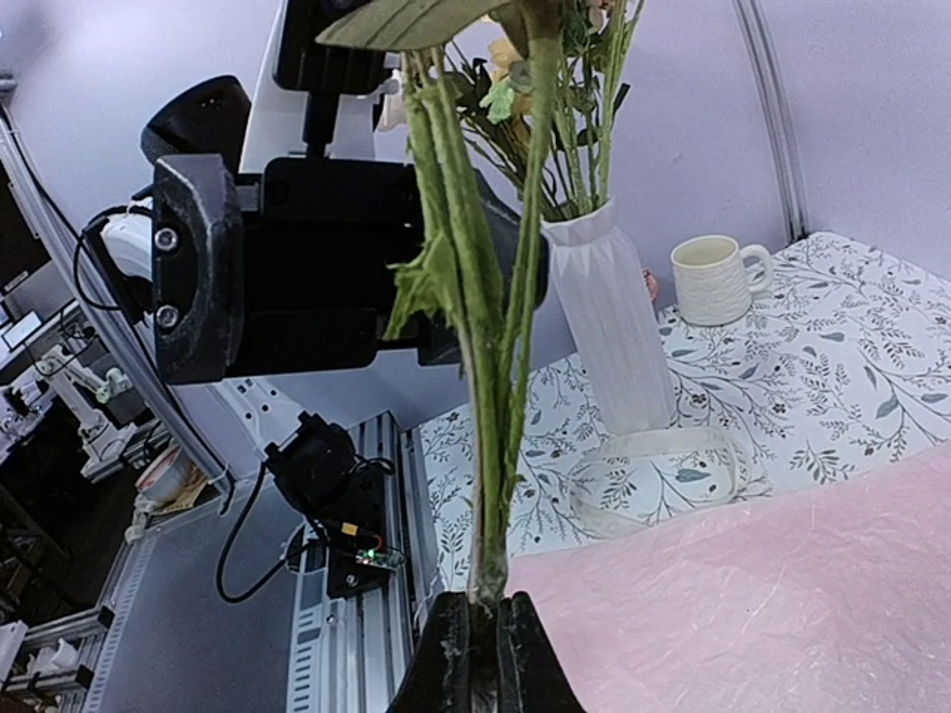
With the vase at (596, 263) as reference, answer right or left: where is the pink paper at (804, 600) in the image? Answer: right
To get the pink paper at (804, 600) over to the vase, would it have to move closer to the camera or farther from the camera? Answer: farther
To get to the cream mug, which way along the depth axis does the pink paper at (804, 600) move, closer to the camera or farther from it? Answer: farther
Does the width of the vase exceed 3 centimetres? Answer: yes
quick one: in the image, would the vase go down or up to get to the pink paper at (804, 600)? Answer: down
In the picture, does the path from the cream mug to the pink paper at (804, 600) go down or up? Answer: down
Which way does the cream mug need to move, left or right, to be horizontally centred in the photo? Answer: left
